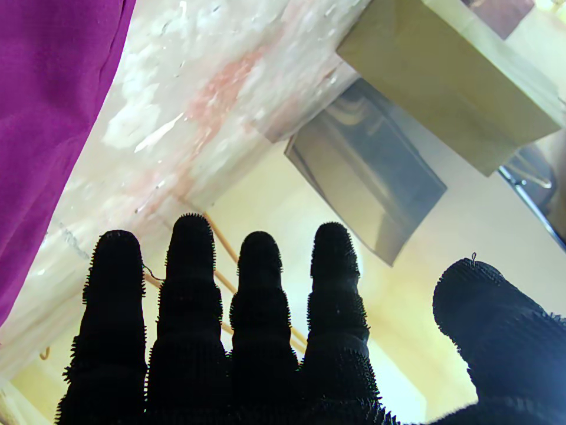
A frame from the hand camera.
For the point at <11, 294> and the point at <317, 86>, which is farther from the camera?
point at <317, 86>
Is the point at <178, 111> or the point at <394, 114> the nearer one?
point at <178, 111>
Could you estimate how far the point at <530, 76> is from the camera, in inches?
16.2
